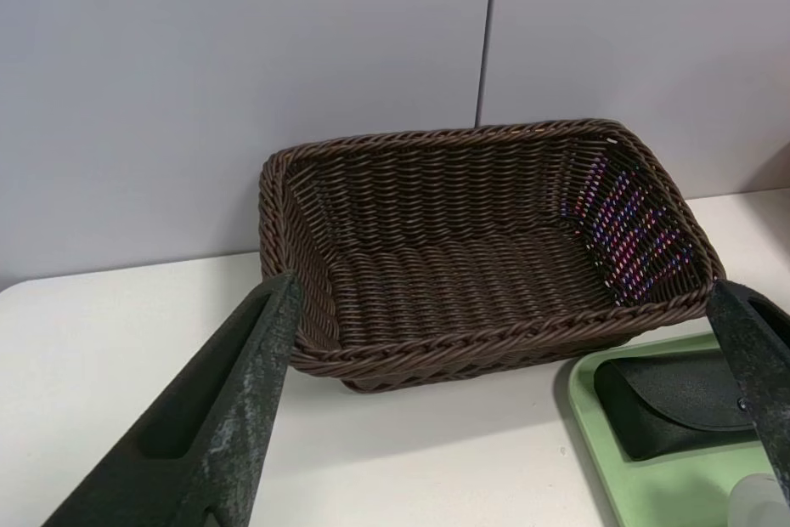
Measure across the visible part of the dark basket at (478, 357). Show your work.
Actual span ~ 19.0 cm
Edges: (471, 128), (508, 370)
Apparent span = sqrt((508 - 471)**2 + (370 - 128)**2) = 245 px
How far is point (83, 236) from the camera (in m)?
0.429
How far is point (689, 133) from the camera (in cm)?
49.7
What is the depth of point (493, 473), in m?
0.374
